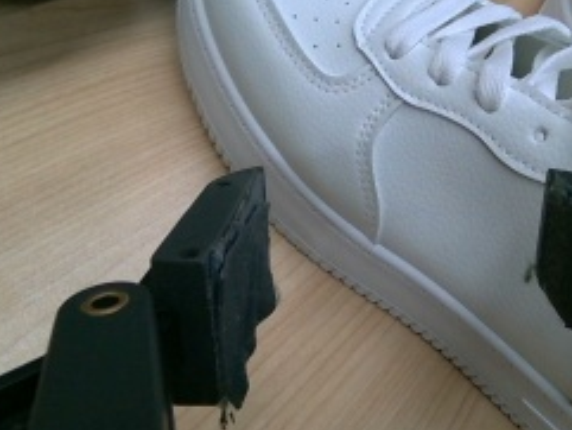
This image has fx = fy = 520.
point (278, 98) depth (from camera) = 163 millimeters
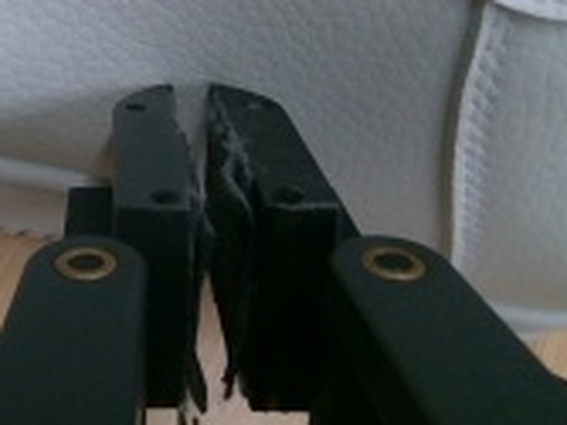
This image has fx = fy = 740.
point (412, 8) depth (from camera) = 102 millimeters
